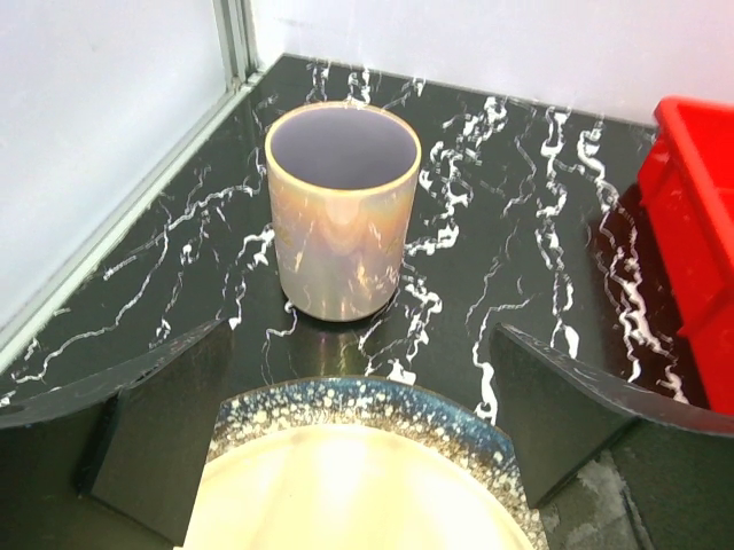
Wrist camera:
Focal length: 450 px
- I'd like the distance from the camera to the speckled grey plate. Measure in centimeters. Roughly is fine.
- around 25 cm
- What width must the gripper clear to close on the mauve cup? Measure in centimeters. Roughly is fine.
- around 8 cm
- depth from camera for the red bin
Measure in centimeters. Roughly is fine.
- around 33 cm
